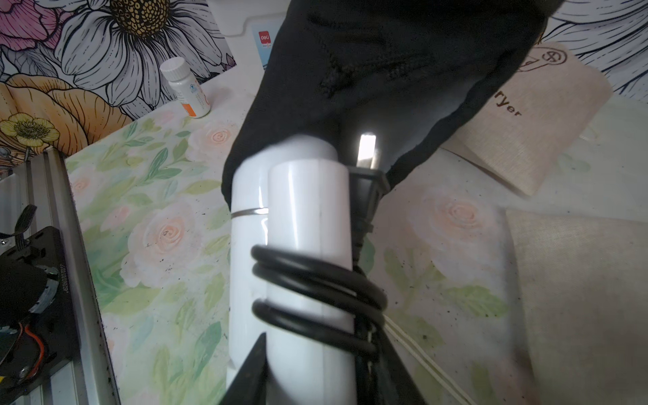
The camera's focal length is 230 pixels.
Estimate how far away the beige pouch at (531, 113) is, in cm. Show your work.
True span ≈ 16.2 cm
Opposite edges: (487, 170), (575, 57)
Apparent span = √((575 − 487)² + (170 − 57)²) = 143 px
Depth = focal length × true span ÷ apparent span = 230 × 16.2 ÷ 143 = 26.1 cm
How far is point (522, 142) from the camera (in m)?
0.241
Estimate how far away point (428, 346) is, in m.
0.200
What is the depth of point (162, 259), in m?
0.274
